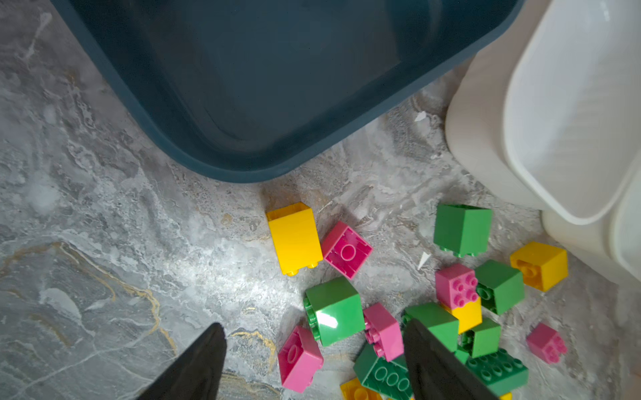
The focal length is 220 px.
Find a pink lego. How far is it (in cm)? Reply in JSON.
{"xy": [301, 360], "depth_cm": 17.7}
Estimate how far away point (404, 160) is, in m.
0.208
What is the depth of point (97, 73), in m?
0.141
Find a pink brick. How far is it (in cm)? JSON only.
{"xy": [384, 336], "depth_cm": 19.7}
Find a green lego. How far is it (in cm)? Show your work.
Location: (332, 300)
Edges: (308, 321), (360, 301)
Span in pixels = √((360 − 308)² + (321 − 301)²) = 56 px
Physical span ≈ 4.5 cm
Distance = focal length × physical span / span in pixels = 220 × 4.5 / 56 = 17.7 cm
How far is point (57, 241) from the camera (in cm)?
14.8
